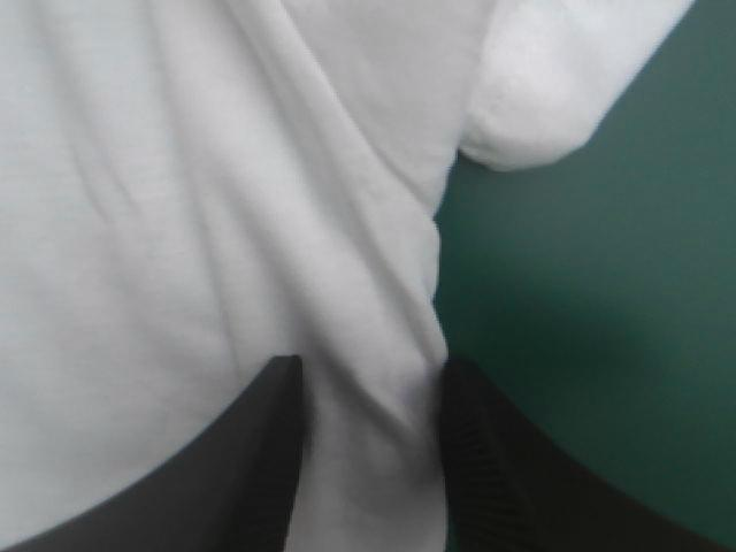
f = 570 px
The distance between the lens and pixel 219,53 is 11 centimeters.
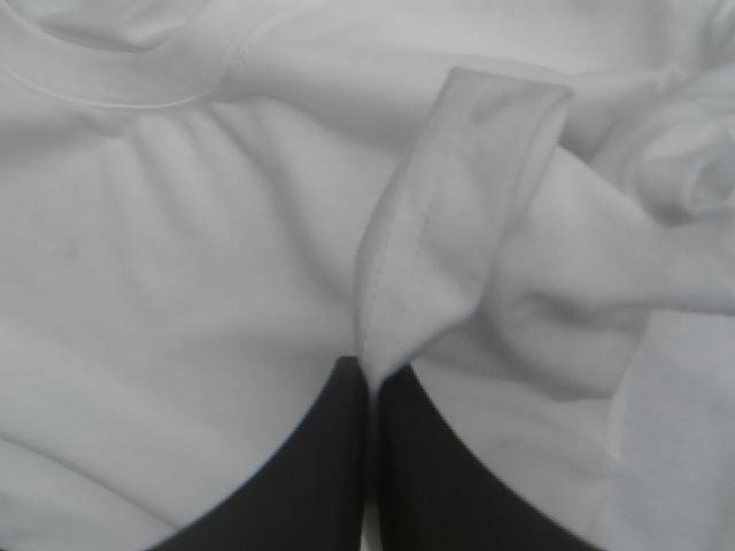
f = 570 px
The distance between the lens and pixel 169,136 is 21 centimeters.
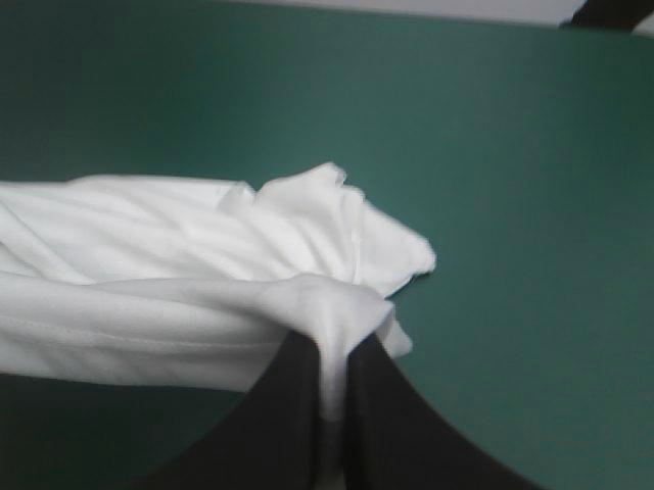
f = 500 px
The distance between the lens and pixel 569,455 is 40 centimeters.
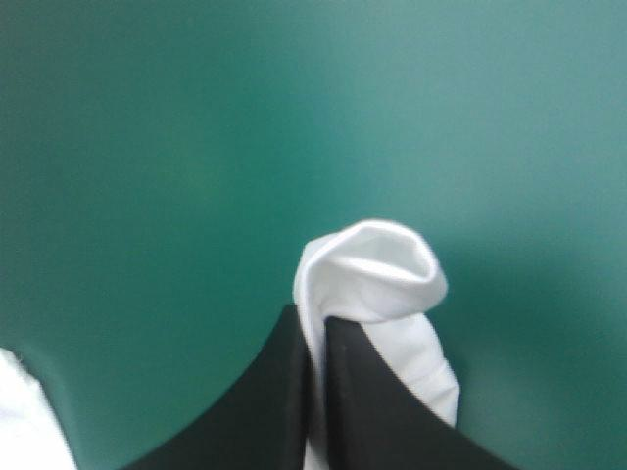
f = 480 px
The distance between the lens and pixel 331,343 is 10 centimeters.
